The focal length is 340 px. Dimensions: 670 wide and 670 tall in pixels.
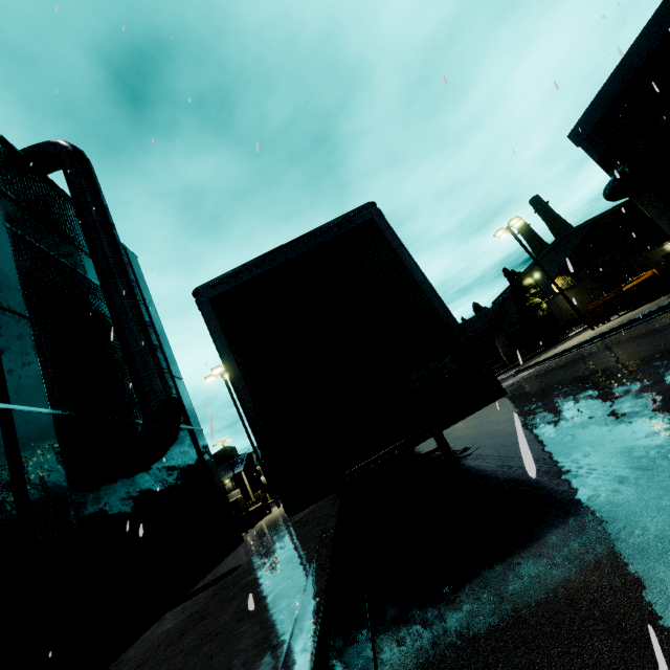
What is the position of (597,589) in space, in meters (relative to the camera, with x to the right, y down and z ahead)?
(1.69, 1.64, 2.16)

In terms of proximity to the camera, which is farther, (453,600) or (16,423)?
(16,423)

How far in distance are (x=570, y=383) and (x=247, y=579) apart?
9.91 meters

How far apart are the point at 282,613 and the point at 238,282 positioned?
12.8 feet

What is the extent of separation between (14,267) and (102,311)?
3.68 meters

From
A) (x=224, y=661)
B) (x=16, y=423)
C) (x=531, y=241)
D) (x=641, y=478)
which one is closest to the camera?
(x=641, y=478)

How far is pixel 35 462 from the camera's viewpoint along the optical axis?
641 cm

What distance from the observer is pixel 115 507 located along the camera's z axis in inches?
319

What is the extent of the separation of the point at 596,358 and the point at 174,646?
14.2 m

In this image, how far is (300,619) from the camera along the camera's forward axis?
336cm

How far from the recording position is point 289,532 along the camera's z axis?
9383 mm

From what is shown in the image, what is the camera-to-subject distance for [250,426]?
368 cm

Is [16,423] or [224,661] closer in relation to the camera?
[224,661]

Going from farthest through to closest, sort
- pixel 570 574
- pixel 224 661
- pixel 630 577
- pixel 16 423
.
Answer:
pixel 16 423 > pixel 224 661 > pixel 570 574 > pixel 630 577

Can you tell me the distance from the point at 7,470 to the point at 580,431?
32.4 feet

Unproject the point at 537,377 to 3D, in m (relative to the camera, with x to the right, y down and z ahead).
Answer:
(9.98, 2.09, 16.50)

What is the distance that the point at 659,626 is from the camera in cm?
173

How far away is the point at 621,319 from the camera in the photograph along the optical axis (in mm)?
19328

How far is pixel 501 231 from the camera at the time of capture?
2638 centimetres

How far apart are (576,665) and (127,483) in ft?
33.2

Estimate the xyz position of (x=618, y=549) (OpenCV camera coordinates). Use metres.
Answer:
(2.04, 1.54, 2.41)

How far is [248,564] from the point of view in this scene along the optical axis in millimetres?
7945
